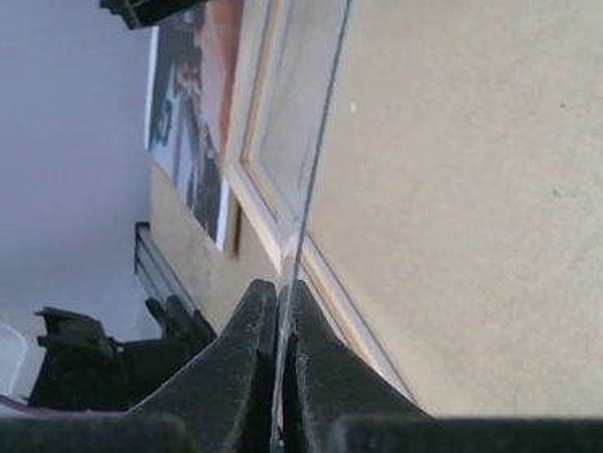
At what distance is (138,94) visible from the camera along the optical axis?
83.6cm

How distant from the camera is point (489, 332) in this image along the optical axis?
281mm

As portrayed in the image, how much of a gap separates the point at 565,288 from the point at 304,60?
236 mm

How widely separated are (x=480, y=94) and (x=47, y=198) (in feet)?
2.208

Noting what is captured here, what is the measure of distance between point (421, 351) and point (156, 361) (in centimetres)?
35.1

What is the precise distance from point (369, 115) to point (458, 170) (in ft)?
0.262

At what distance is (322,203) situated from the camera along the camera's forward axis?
0.411 m

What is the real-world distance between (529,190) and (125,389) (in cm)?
43.9

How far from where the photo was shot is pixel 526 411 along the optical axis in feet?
0.863

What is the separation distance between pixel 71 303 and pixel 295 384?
2.806 ft

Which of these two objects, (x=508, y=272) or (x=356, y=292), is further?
(x=356, y=292)

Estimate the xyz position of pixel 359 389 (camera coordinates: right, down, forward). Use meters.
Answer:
(0.007, 0.020, 0.087)

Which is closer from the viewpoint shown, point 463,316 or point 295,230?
point 463,316

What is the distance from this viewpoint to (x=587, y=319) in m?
0.235

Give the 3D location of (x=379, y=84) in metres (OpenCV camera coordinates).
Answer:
(0.038, -0.070, 0.349)

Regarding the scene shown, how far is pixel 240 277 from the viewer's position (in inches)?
21.70

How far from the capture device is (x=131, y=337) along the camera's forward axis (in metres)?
0.936

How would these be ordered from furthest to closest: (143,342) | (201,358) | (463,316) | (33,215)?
1. (33,215)
2. (143,342)
3. (463,316)
4. (201,358)

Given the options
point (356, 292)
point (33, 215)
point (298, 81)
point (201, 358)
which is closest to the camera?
point (201, 358)

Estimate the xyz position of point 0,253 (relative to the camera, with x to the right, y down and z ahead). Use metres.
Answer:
(-0.362, 0.032, 0.835)

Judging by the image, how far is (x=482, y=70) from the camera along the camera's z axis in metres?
0.278

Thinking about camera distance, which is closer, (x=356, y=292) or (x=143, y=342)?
(x=356, y=292)

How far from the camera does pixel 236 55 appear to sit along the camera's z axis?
530mm
